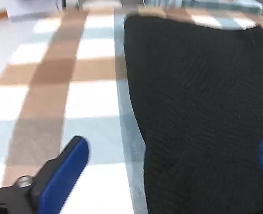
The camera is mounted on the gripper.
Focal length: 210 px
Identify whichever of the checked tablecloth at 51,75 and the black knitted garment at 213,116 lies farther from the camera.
the checked tablecloth
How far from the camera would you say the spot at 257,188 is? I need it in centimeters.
17.9 centimeters
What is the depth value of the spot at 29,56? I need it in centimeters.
38.4 centimeters
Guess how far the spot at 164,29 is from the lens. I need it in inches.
16.2 inches
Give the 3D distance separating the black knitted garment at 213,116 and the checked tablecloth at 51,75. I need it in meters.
0.264 meters
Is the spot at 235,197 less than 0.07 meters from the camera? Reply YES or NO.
NO
